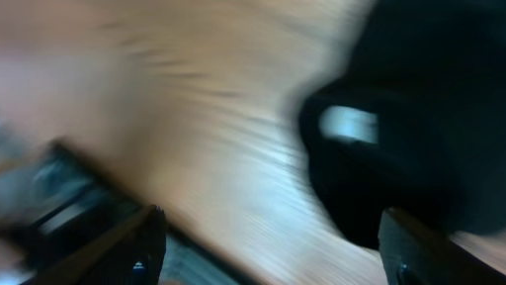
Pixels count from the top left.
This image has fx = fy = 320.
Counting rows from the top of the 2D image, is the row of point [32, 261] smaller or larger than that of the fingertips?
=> Larger.
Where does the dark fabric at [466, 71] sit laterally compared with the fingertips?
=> 14.8cm to the right.
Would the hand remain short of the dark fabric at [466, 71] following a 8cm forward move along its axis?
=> Yes.
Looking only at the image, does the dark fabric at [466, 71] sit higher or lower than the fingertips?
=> Higher.
